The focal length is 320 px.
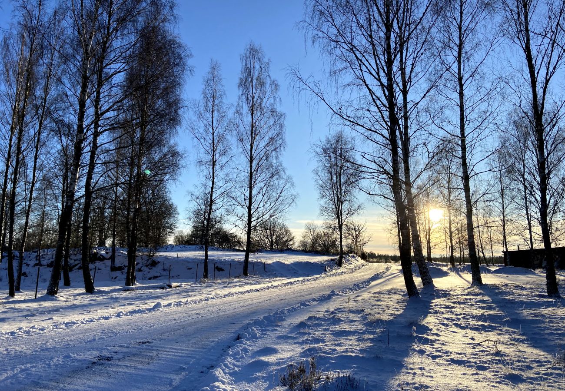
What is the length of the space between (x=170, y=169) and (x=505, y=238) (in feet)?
105

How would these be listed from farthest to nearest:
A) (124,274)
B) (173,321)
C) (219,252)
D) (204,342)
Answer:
(219,252) → (124,274) → (173,321) → (204,342)

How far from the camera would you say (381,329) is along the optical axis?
18.6 feet

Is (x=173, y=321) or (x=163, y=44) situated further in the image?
(x=163, y=44)

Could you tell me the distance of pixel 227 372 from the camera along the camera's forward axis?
4.07m

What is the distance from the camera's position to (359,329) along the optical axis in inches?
227

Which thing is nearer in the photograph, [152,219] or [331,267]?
[152,219]

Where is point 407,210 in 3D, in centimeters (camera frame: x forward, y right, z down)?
(970, 383, 45)

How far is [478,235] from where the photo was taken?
35.4 meters

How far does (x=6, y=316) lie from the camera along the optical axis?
796 centimetres

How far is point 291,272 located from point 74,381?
23.8 metres

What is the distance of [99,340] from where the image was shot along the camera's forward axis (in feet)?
18.9

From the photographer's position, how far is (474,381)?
3.43 metres

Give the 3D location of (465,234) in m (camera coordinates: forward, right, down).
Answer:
(26.67, 15.51, 3.33)

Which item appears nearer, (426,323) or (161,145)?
(426,323)

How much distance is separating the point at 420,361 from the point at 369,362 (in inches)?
26.0

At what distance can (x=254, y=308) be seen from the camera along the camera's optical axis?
8922mm

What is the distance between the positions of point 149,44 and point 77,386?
40.6 feet

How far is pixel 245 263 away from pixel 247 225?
274cm

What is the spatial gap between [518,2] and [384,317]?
10848mm

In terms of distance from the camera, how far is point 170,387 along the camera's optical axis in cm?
370

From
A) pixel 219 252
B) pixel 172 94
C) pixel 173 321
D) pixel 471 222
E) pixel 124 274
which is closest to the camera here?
pixel 173 321

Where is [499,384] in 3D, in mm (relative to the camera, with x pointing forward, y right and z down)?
(3328, 2288, 1999)
